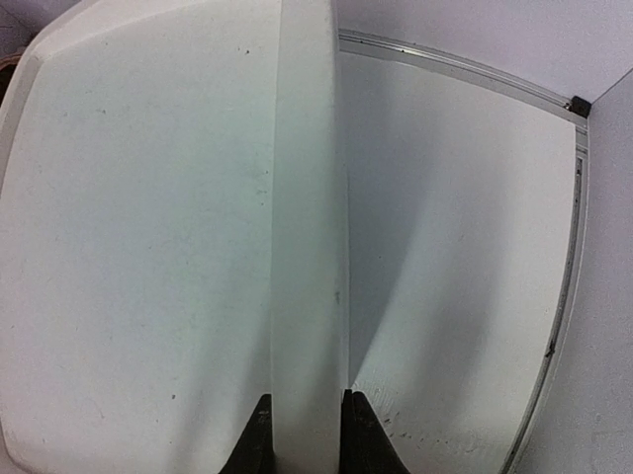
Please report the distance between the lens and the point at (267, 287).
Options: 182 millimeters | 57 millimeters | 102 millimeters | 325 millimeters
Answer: 102 millimeters
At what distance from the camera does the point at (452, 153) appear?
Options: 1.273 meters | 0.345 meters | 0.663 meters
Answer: 0.345 meters
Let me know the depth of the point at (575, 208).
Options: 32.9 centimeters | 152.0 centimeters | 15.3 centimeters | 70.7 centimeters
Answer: 32.9 centimeters
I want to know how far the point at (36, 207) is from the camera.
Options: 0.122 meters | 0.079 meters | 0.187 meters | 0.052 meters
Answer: 0.122 meters
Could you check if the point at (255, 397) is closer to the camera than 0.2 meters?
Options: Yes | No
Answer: Yes
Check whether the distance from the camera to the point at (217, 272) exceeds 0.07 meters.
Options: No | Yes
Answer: Yes
